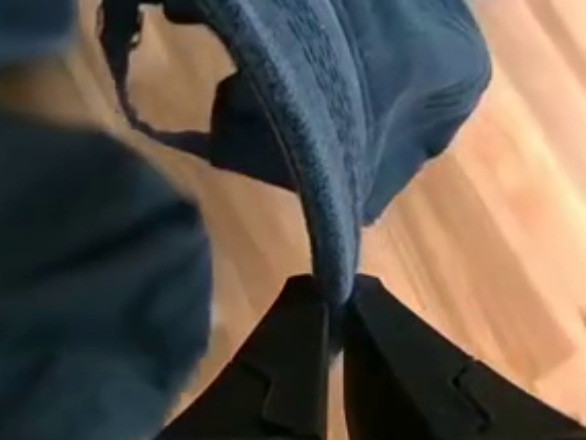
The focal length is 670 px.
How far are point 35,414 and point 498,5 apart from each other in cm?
35.8

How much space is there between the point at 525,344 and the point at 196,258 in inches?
7.44

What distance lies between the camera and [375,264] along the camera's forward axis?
1.226 ft

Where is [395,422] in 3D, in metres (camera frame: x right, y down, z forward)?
(0.011, 0.022, 0.073)

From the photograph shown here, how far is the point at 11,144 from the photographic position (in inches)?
13.26

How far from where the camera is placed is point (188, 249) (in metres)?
0.339

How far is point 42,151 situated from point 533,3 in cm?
32.0

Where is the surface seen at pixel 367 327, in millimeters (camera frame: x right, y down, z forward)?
(9, 14, 85)

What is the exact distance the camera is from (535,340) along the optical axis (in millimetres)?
380

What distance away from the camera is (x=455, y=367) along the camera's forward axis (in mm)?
75

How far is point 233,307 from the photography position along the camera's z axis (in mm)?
353

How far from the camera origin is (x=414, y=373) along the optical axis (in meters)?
0.073

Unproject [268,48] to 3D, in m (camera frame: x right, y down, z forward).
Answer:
(-0.003, -0.022, 0.085)

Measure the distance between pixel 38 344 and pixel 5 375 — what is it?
0.019 meters

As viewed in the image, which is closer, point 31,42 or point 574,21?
point 31,42

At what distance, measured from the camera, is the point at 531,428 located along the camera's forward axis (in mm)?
62

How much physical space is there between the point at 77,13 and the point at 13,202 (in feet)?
0.369

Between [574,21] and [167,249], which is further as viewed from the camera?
[574,21]

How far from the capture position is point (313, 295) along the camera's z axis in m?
0.096

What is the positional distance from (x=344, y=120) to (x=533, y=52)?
0.369 m
